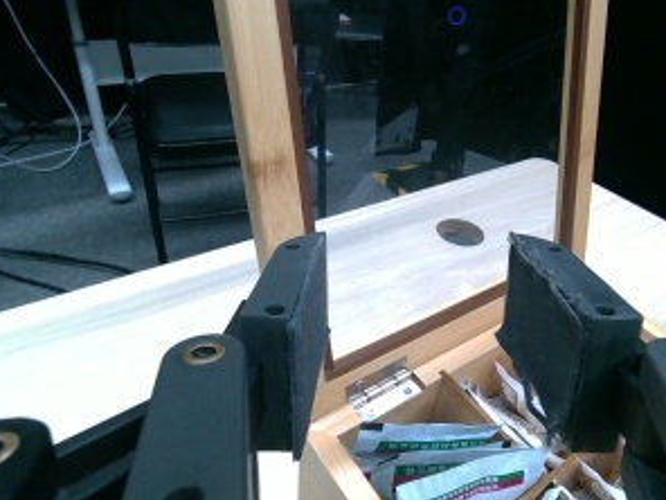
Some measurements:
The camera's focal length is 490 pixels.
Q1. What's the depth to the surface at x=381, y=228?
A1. around 0.231m

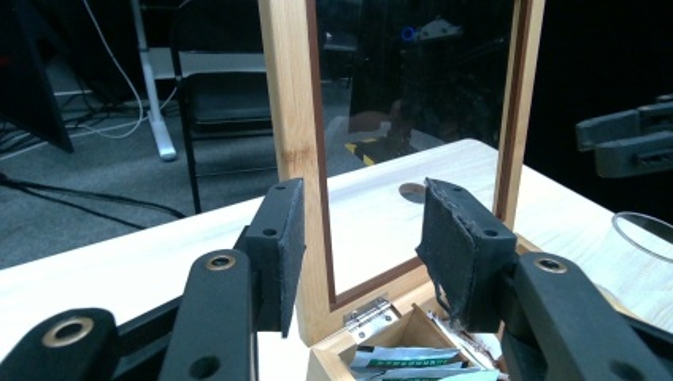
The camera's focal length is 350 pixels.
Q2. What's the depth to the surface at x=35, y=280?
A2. around 0.306m

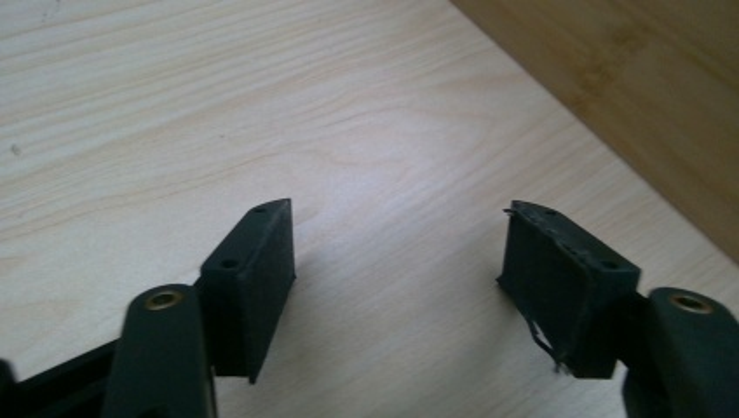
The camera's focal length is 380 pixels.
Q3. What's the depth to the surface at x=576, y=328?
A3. around 0.068m

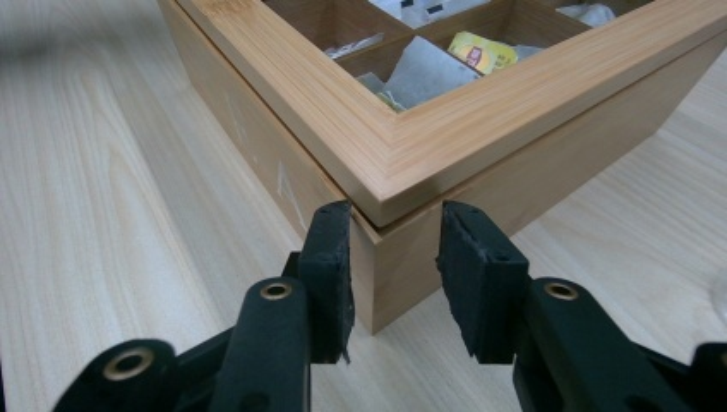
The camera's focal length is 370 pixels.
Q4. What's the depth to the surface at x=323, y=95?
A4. around 0.112m

